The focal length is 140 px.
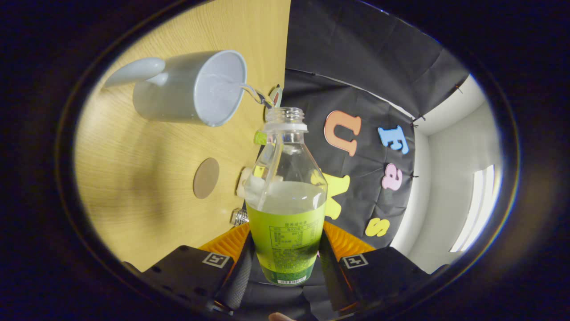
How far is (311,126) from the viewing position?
867 millimetres

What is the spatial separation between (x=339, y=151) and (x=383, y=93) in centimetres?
77.6

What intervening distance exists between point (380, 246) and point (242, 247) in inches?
54.37

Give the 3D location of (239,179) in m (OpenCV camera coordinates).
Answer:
(-0.190, 0.071, 0.529)

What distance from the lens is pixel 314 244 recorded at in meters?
0.10

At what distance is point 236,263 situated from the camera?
0.209 feet

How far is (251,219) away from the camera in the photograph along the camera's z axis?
0.322 feet

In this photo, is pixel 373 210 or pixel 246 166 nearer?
pixel 246 166

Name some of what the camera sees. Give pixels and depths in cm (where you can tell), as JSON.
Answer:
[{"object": "black cloth wall", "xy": [356, 58]}, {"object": "round brown coaster", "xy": [206, 178], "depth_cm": 26.5}, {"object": "handle", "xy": [138, 70]}, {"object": "green label", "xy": [287, 214], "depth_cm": 8.7}, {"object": "light wooden desk", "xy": [147, 187]}, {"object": "thin clear stream", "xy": [254, 92]}]

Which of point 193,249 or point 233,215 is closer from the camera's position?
point 193,249

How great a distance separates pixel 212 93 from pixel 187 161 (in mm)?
167

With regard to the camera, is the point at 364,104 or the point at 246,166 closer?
the point at 246,166

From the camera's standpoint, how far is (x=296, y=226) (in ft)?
0.29

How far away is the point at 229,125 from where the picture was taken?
1.010ft

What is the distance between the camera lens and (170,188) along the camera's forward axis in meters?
0.15

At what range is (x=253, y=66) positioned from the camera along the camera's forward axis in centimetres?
26.9

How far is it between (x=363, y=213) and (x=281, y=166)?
1.04 metres

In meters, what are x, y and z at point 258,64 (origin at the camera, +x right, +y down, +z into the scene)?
(-0.081, -0.305, 0.288)
